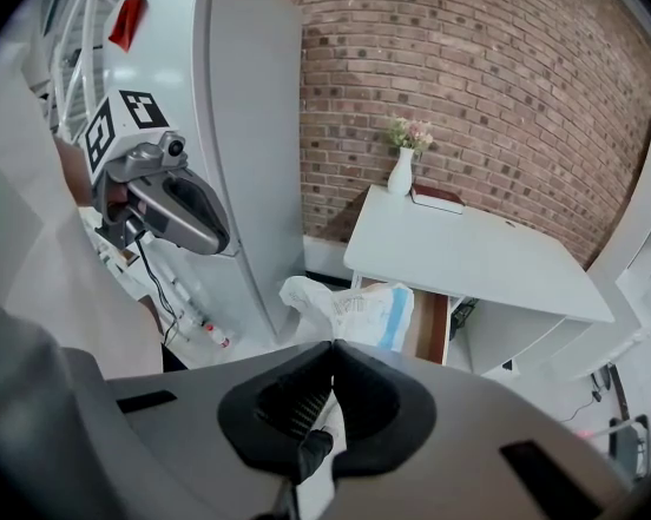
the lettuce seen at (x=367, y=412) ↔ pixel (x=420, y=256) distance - Not in view
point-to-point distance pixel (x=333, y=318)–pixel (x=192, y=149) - 17.9in
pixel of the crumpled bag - (x=355, y=308)
